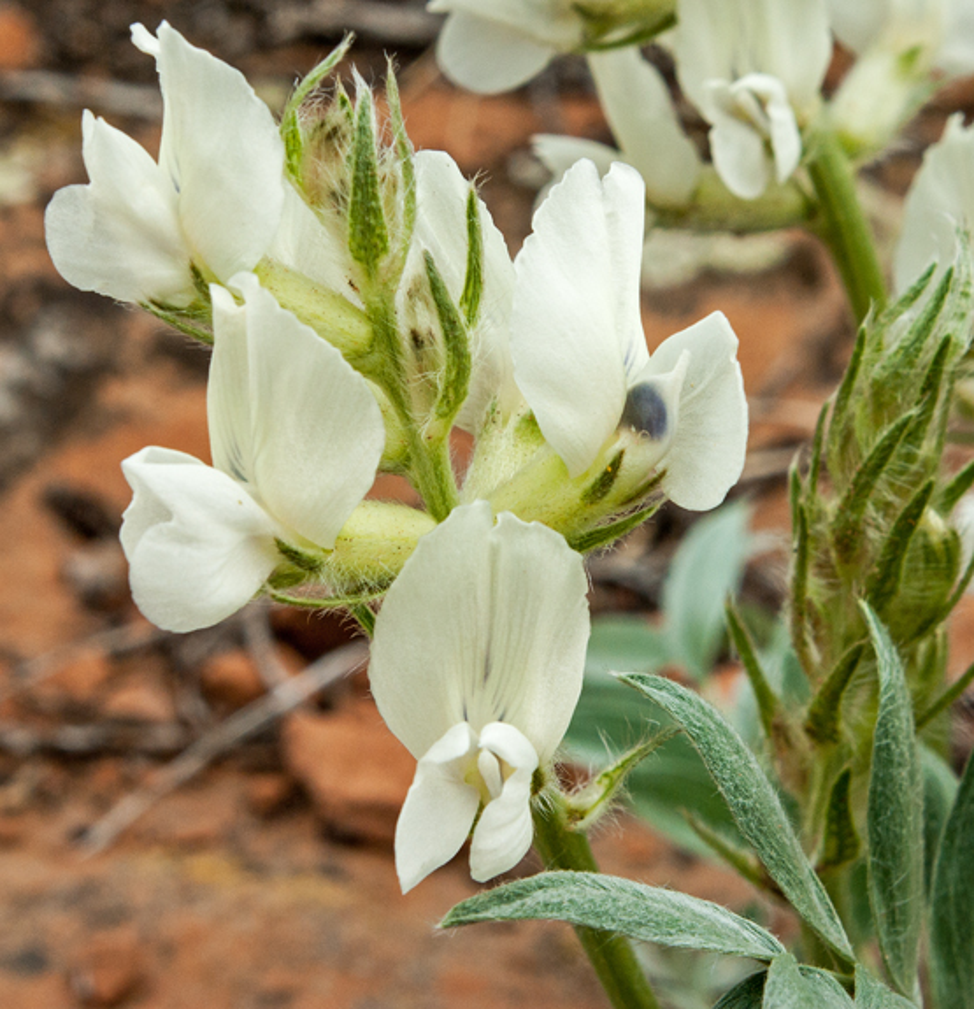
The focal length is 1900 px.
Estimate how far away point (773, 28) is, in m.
0.15
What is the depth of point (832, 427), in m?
0.12
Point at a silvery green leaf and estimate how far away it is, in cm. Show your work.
Pixel: (894, 816)
Edges: (866, 606), (901, 992)
Size in the image = √((901 − 866)² + (992 − 606)²) = 388 px
Real size ≈ 2.4 cm
Distance = focal length × real size ÷ size in the image = 1900 × 2.4 ÷ 388 = 11.8 cm
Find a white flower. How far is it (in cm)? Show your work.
Pixel: (478, 681)
Edges: (474, 878), (502, 516)
Size in the image = √((502 − 474)² + (878 − 516)²) = 363 px
Real size ≈ 1.9 cm
Distance = focal length × real size ÷ size in the image = 1900 × 1.9 ÷ 363 = 9.9 cm
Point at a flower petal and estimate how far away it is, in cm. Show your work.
Pixel: (581, 309)
Edges: (571, 471), (592, 165)
Size in the image = √((592 − 571)² + (471 − 165)²) = 307 px
Real size ≈ 1.7 cm
Distance = focal length × real size ÷ size in the image = 1900 × 1.7 ÷ 307 = 10.5 cm
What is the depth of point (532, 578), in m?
0.10
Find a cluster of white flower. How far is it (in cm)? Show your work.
Pixel: (385, 386)
Edges: (167, 28), (567, 723)
Size in the image = √((567 − 167)² + (723 − 28)²) = 802 px
Real size ≈ 4.4 cm
Distance = focal length × real size ÷ size in the image = 1900 × 4.4 ÷ 802 = 10.4 cm
